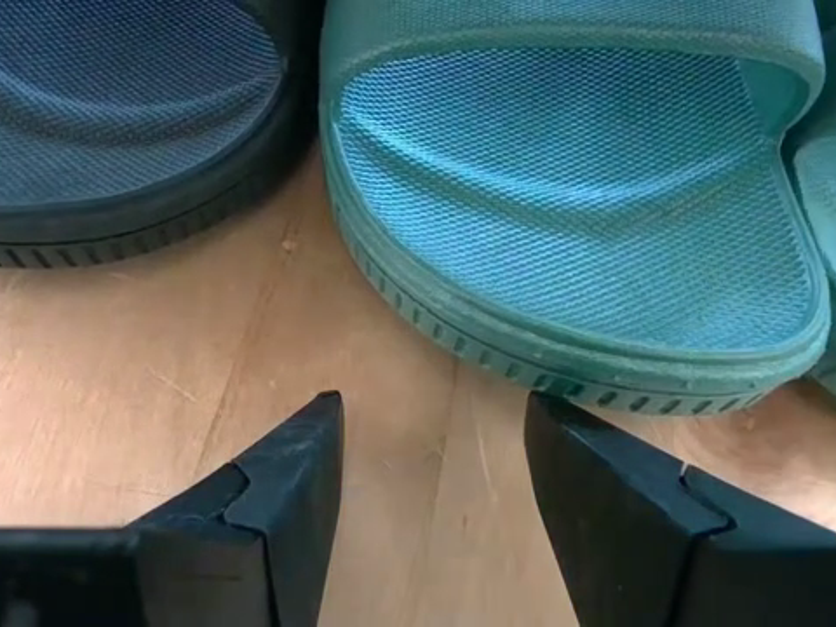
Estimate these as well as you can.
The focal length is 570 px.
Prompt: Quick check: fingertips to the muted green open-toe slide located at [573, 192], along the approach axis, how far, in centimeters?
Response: approximately 1.3 centimeters

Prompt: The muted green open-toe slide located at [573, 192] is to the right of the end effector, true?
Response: yes

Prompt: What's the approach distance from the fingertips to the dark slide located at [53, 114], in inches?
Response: approximately 1.3 inches

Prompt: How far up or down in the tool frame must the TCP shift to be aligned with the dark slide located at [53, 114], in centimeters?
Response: 5.6 centimeters up

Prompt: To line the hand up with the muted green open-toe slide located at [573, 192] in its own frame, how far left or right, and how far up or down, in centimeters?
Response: 2.9 centimeters to the right; 4.1 centimeters up

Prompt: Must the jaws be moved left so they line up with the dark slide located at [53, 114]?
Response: yes

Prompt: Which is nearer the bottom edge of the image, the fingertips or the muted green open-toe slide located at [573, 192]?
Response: the fingertips

